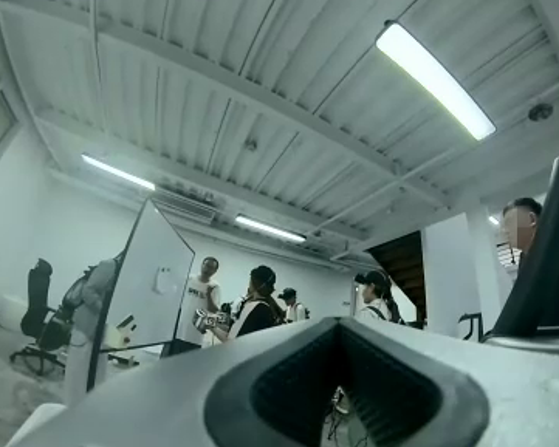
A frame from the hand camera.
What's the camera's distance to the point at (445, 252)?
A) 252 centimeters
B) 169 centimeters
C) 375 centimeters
A) 252 centimeters
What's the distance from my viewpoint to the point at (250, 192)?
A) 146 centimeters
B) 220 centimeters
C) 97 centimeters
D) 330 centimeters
D) 330 centimeters
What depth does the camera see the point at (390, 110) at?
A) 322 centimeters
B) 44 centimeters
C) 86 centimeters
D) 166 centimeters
D) 166 centimeters
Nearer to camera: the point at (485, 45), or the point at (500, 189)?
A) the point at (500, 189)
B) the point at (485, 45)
B) the point at (485, 45)
